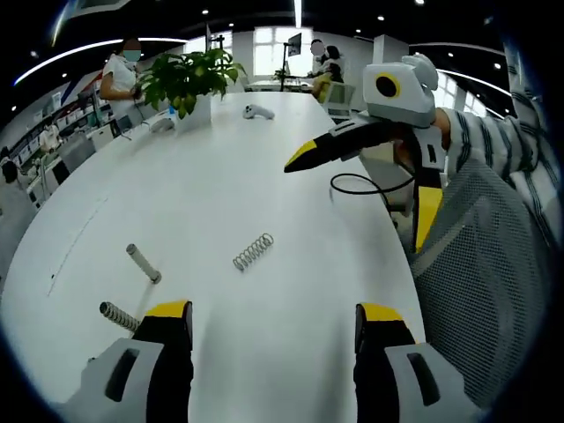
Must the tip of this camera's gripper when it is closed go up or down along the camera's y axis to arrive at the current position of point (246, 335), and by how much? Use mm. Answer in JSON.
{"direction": "down", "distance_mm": 46}

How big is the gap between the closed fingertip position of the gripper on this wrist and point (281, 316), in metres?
0.055

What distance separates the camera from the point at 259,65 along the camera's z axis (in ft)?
12.570

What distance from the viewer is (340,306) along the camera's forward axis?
16.6cm

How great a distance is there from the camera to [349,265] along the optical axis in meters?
0.200

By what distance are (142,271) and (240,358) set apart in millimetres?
156

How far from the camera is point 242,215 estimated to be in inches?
10.08

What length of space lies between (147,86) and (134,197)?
471mm

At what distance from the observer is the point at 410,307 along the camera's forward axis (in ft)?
0.511

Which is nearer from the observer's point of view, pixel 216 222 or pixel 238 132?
pixel 216 222

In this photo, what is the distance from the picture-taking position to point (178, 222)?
9.59 inches

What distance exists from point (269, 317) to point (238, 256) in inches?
3.07

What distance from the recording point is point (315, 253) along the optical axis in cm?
21.3

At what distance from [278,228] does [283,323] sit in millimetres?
121

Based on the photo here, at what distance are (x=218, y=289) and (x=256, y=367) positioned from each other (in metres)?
0.088

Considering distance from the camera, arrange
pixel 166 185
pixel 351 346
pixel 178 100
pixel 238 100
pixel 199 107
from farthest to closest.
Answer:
pixel 238 100 → pixel 199 107 → pixel 178 100 → pixel 166 185 → pixel 351 346

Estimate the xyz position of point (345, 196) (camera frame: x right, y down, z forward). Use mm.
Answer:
(110, -38, 293)

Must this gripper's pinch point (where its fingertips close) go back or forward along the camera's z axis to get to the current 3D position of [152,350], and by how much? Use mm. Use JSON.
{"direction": "back", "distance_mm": 64}

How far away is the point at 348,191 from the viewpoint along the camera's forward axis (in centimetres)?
30.1

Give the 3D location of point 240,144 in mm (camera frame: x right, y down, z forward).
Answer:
(-97, -193, 443)

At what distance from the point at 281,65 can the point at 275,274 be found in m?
5.551

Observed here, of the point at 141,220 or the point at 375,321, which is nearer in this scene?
the point at 375,321

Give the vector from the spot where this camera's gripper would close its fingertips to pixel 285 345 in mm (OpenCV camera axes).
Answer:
(3, 54, 23)

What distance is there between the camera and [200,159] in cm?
38.6

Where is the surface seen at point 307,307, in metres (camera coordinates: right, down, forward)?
(0.029, 0.085, 0.166)

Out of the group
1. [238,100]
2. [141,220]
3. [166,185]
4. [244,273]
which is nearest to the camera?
[244,273]
